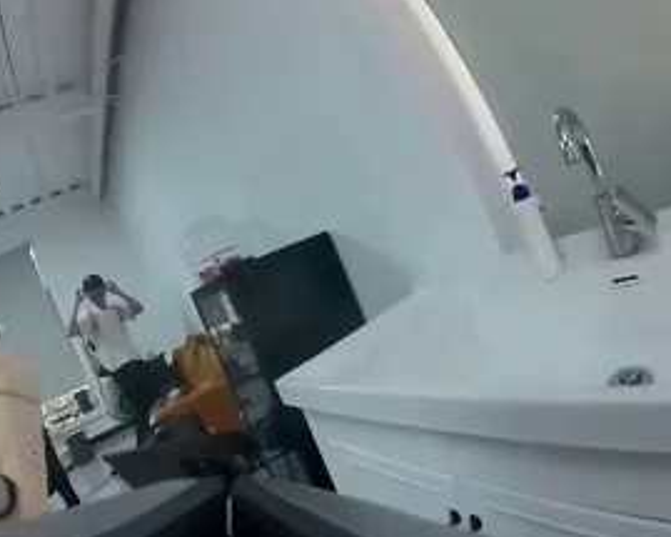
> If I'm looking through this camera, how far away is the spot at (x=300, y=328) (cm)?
Approx. 112.0 cm
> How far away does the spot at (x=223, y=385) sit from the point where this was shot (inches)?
Approx. 78.7 in
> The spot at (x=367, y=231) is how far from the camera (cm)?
Approx. 113.3 cm
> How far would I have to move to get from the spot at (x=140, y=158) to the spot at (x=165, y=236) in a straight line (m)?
Approx. 0.598 m
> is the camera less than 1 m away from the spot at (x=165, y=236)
No
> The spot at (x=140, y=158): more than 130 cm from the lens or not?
Yes
